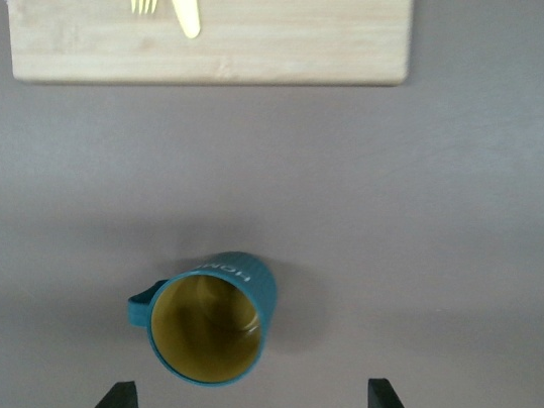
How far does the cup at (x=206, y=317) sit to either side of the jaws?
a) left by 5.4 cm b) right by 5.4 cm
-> a) left by 5.4 cm
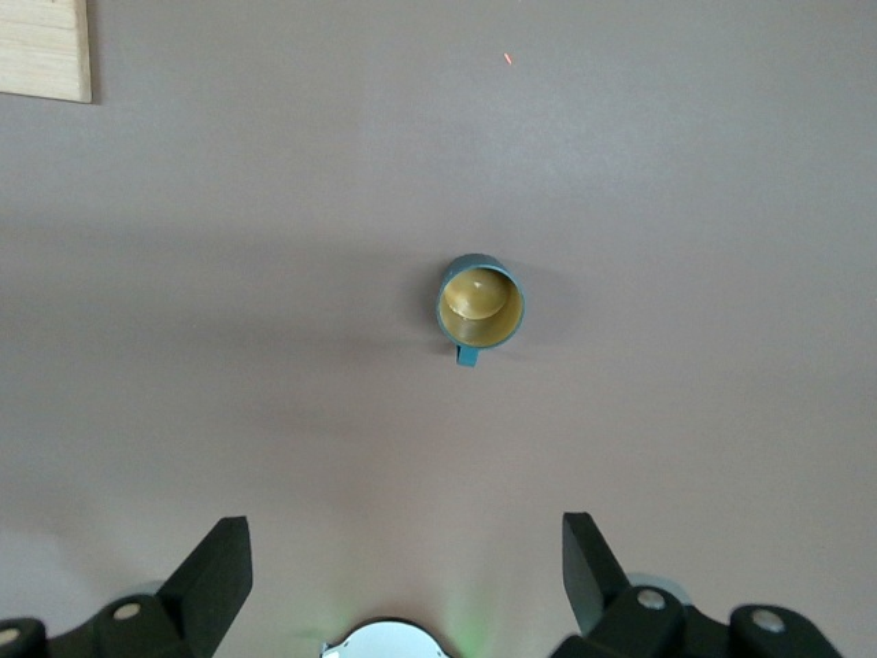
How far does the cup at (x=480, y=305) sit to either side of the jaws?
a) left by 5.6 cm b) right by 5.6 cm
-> b) right by 5.6 cm
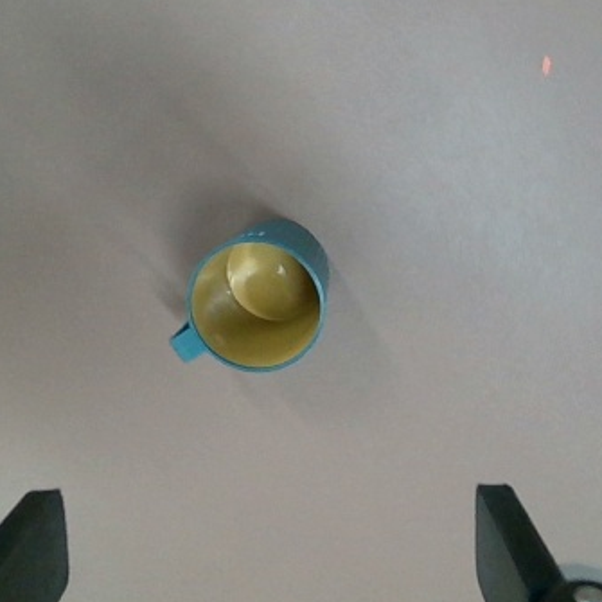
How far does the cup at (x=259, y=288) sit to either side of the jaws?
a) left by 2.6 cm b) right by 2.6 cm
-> a) left by 2.6 cm
